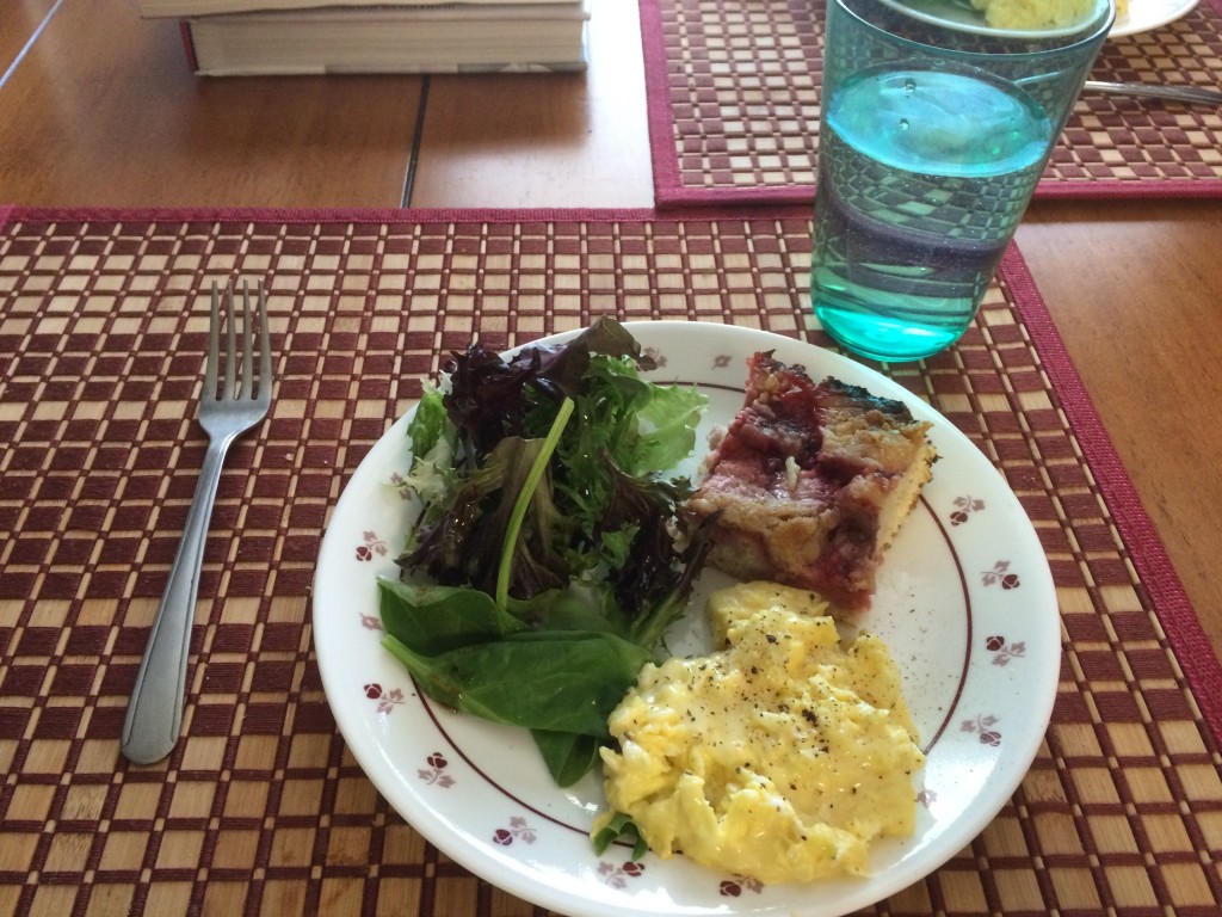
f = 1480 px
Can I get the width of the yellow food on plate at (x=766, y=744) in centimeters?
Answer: I'd say 9 centimetres.
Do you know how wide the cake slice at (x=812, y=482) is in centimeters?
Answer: Maybe 6 centimetres.
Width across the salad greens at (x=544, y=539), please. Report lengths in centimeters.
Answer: 9 centimetres or so.
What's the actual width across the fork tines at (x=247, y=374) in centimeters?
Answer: Best guess: 2 centimetres.
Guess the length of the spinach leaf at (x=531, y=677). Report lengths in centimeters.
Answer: close to 7 centimetres
